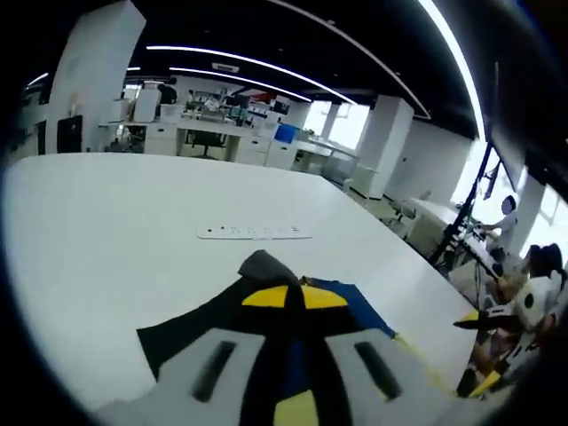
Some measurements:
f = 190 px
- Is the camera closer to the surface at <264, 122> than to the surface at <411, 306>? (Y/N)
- N
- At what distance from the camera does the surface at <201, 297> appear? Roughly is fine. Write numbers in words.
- ten inches
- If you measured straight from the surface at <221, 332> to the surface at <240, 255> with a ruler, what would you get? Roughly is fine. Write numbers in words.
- thirteen inches
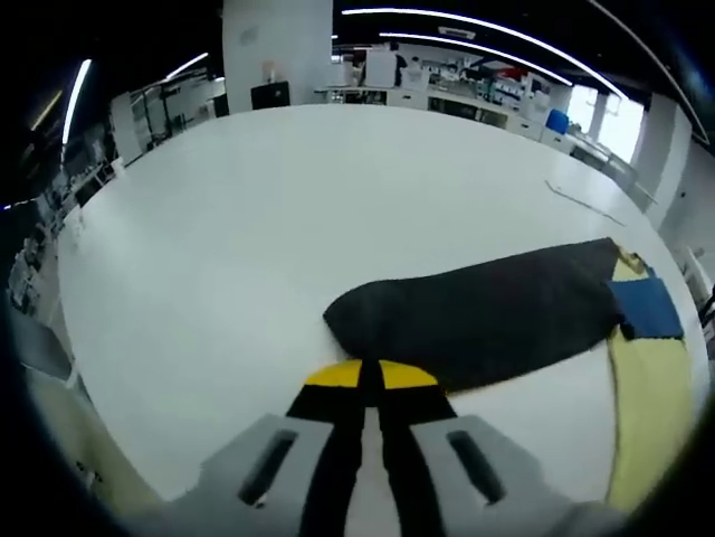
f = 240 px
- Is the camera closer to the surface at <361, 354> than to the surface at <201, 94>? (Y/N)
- Y
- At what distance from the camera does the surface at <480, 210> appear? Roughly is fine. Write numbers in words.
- eleven inches
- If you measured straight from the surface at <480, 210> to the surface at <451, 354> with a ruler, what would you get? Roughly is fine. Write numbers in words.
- nine inches
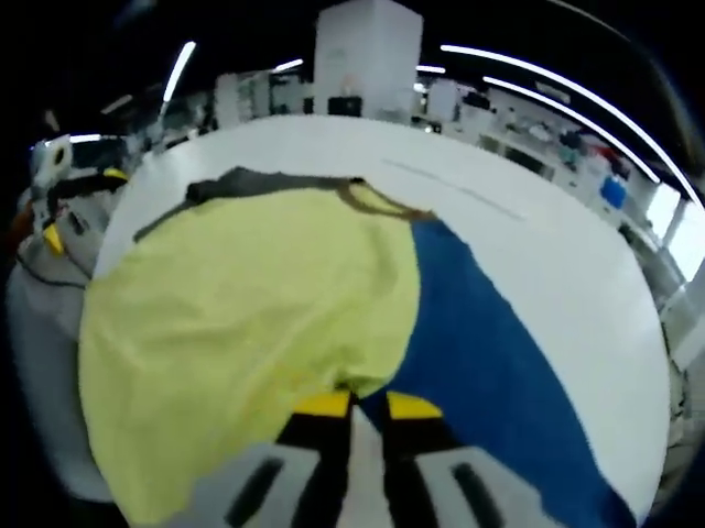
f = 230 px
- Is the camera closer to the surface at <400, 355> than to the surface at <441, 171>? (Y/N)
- Y
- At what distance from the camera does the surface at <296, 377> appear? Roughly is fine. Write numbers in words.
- five inches
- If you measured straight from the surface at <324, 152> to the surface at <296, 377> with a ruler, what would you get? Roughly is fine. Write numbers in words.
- nineteen inches
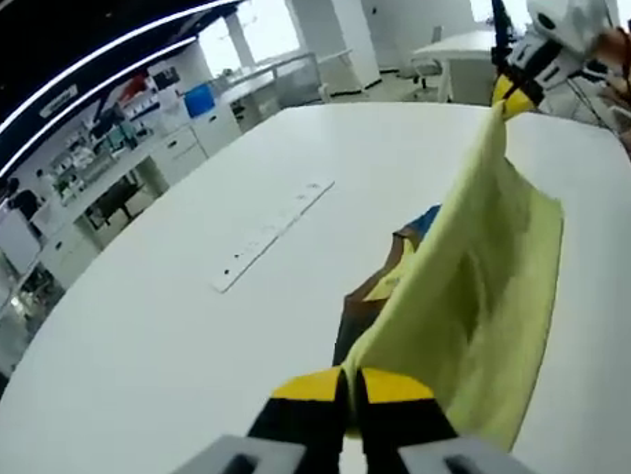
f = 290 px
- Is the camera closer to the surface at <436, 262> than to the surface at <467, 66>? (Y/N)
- Y
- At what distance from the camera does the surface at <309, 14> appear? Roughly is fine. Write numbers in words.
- one hundred forty-one inches
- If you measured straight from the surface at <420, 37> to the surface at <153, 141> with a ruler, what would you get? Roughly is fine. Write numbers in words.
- one hundred sixty-eight inches
